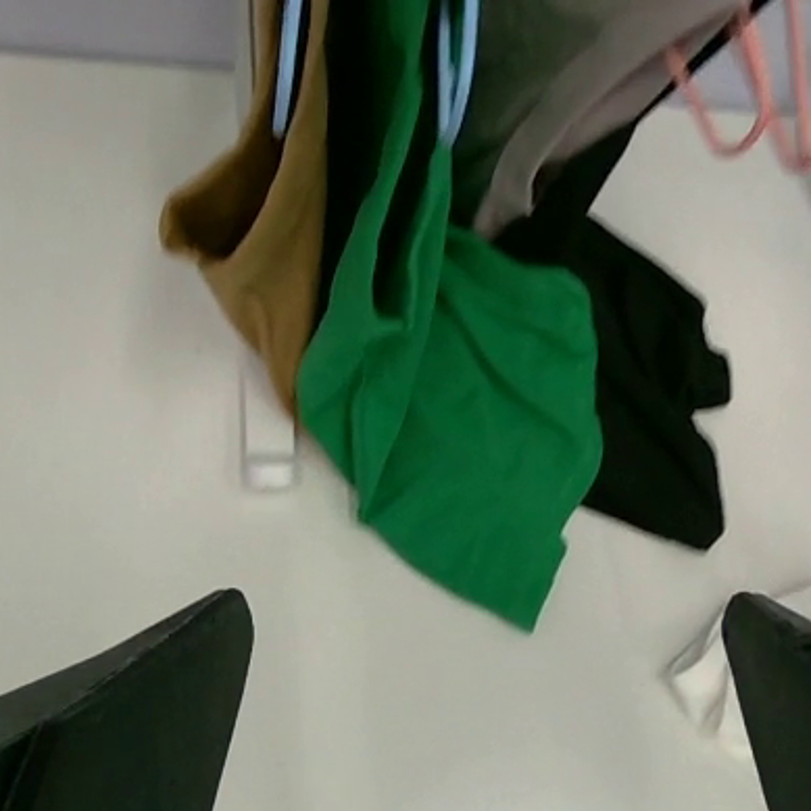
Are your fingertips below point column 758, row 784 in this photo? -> no
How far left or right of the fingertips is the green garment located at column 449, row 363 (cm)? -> left by 3.6
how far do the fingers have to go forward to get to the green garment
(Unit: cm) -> 32.7
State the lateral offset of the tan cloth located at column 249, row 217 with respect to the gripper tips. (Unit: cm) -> left by 12.4
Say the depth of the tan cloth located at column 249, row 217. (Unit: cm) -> 39.3
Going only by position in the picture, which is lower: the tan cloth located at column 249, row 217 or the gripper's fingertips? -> the gripper's fingertips
